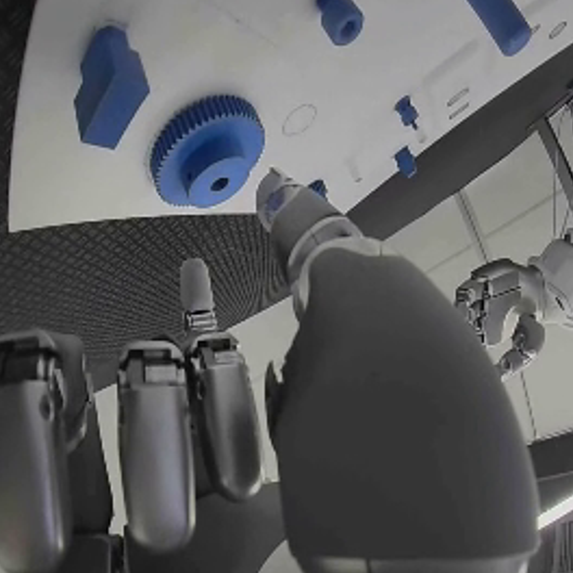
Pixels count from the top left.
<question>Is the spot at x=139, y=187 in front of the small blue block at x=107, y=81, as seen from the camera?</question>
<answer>no</answer>
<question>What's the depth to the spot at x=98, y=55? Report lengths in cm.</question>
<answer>around 6.8 cm</answer>
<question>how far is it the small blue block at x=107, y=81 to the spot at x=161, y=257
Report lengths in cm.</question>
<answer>around 19.0 cm</answer>
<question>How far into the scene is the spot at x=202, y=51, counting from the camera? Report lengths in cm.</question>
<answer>around 9.8 cm</answer>
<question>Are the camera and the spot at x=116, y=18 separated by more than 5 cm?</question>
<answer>yes</answer>
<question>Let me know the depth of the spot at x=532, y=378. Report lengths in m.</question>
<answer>around 1.125 m</answer>
